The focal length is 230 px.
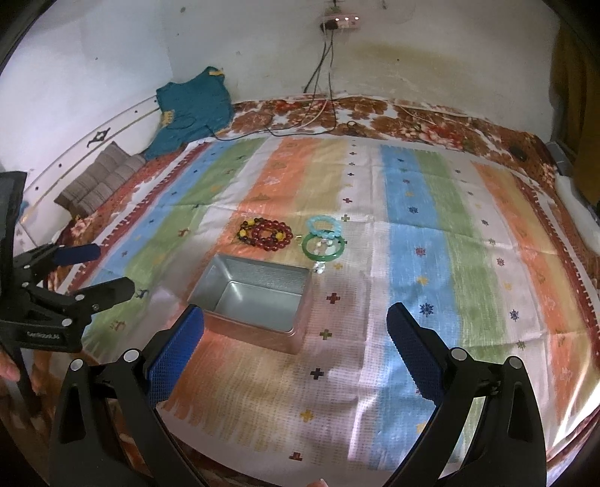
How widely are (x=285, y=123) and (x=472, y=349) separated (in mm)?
915

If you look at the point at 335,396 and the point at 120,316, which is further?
the point at 120,316

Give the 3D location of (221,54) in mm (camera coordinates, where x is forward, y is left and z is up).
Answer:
(846, 406, 996)

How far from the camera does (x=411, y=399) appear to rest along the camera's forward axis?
209mm

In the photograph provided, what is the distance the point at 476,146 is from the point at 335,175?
2.093ft

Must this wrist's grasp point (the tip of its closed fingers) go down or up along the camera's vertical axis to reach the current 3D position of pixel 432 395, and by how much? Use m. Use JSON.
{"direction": "down", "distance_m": 0.017}

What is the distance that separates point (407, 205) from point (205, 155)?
26.05 inches

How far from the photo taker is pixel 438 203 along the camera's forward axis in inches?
17.76

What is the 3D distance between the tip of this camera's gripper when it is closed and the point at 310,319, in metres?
0.193

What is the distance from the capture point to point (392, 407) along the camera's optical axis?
20.5cm

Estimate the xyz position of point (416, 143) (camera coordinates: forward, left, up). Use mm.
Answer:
(676, -412, 356)

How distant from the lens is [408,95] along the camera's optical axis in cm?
79.4

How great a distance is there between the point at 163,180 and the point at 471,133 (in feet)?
3.871

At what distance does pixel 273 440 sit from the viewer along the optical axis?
18.4 centimetres

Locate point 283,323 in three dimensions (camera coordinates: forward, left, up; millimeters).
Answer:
(303, 21, -108)

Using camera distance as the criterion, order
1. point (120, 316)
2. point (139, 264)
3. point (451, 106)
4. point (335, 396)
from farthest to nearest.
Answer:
point (451, 106), point (139, 264), point (120, 316), point (335, 396)

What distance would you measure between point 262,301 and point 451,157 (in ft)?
2.392

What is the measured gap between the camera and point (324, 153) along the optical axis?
0.634 metres

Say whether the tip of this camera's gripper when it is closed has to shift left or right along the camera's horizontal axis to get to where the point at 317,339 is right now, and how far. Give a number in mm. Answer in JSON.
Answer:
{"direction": "right", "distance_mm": 22}

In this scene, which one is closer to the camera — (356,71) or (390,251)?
(390,251)

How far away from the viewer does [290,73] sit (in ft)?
2.875

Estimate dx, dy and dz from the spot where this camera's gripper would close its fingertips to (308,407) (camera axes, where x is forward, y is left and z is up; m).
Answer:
(0.085, -0.009, -0.147)

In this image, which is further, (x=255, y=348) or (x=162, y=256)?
(x=162, y=256)

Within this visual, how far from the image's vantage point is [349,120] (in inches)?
31.27

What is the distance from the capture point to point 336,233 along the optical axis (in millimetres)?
411

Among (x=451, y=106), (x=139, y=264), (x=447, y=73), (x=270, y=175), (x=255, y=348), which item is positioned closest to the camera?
(x=255, y=348)

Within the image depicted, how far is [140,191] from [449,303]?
2.834 feet
